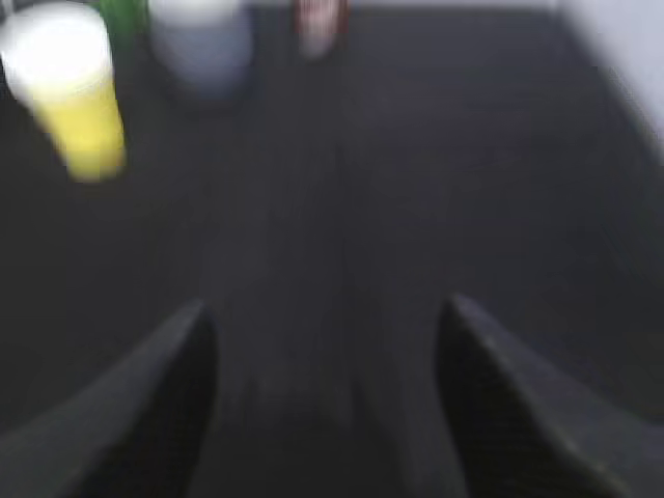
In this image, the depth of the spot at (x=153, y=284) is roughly 33cm.
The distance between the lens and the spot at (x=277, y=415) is 28cm.
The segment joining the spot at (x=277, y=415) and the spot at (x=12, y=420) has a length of 14cm.
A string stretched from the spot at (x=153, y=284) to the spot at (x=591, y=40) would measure 46cm.
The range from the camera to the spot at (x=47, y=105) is 34cm.
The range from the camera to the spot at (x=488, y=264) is 34cm.
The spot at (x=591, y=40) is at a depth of 50cm.
